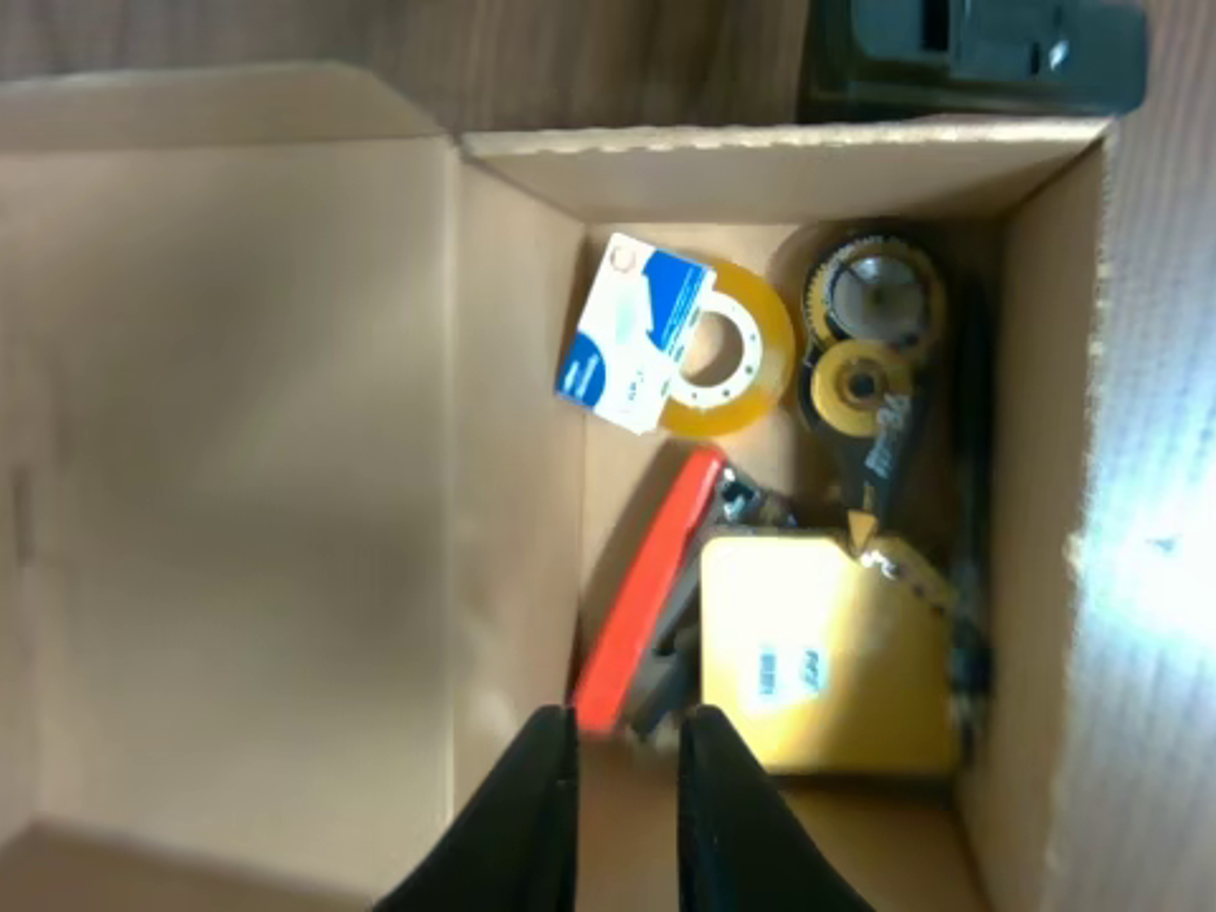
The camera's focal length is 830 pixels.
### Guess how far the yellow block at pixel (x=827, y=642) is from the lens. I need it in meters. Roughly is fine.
In this image, the depth of the yellow block at pixel (x=827, y=642) is roughly 0.25 meters.

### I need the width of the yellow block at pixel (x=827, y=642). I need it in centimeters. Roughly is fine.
To fit around the yellow block at pixel (x=827, y=642), the fingers should spread 7 centimeters.

